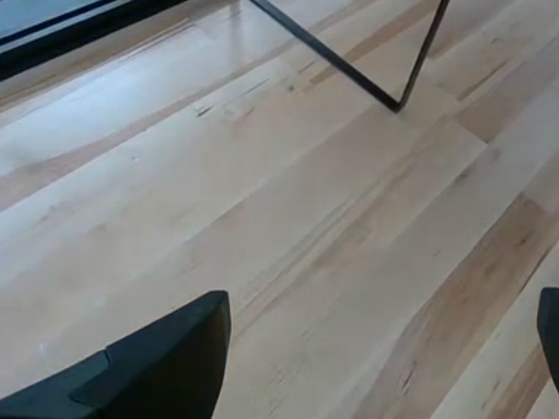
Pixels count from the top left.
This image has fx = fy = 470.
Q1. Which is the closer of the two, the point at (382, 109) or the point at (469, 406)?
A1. the point at (469, 406)

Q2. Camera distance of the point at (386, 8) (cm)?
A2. 45.8 cm

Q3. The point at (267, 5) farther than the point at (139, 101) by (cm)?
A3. 7.5 cm

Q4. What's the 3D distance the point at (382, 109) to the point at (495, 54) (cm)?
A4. 15.2 cm

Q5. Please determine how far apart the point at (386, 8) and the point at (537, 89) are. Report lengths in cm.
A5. 16.5 cm

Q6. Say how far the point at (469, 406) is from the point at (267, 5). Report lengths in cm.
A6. 37.1 cm

